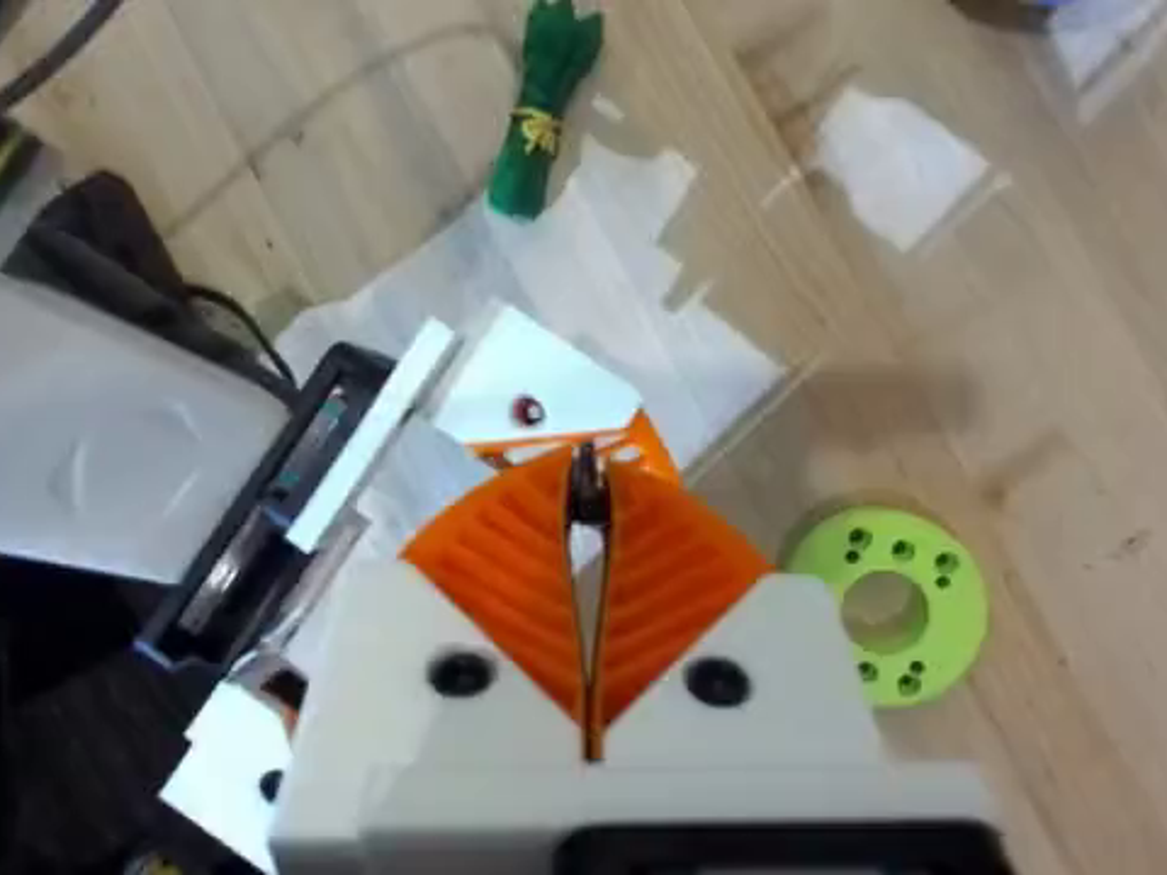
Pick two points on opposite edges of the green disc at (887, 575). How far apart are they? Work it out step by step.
Physical span ~ 9.0 cm
Endpoints: (848, 511), (954, 682)
Span in the image = sqrt((954 - 848)**2 + (682 - 511)**2) = 201 px
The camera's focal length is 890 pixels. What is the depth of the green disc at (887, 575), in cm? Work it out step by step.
Distance from the camera = focal length * physical span / span in the image = 890 * 9.0 / 201 = 39.9 cm
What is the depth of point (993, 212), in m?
0.399
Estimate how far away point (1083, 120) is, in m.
0.392
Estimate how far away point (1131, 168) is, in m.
0.391
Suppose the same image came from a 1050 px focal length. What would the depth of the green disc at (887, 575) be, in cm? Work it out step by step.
Distance from the camera = focal length * physical span / span in the image = 1050 * 9.0 / 201 = 47.0 cm
